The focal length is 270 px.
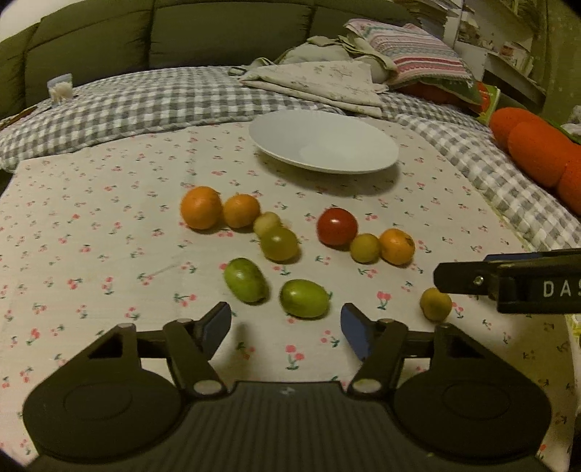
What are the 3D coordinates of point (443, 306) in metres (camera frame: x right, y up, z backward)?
(0.126, -0.050, -0.187)

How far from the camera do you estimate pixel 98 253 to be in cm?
21.7

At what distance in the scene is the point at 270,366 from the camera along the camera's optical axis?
6.47 inches

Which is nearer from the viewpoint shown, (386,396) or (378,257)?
(386,396)

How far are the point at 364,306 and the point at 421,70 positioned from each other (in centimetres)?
67.6

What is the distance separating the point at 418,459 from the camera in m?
0.04

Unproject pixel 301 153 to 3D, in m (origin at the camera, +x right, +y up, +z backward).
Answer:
(0.020, 0.130, -0.374)

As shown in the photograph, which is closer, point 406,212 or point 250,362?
point 250,362

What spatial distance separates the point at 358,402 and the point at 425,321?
17.3 cm

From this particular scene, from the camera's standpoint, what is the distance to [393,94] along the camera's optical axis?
0.60 meters

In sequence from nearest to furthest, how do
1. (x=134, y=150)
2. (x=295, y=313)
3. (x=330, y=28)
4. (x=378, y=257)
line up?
(x=295, y=313) → (x=378, y=257) → (x=134, y=150) → (x=330, y=28)

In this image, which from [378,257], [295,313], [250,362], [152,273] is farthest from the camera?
[378,257]

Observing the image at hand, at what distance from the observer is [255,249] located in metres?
0.24

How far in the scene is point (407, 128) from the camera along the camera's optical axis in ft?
1.50

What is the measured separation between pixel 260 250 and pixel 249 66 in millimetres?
700

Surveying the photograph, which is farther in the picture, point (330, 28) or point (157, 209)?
point (330, 28)

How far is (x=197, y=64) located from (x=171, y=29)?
19.1cm

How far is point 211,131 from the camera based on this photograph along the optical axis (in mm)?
413

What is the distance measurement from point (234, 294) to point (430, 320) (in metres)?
0.16

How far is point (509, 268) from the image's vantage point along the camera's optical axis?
98 millimetres

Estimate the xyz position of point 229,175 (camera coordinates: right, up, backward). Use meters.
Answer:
(-0.072, 0.085, -0.325)

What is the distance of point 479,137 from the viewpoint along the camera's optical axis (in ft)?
1.33

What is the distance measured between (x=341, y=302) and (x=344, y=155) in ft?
0.84
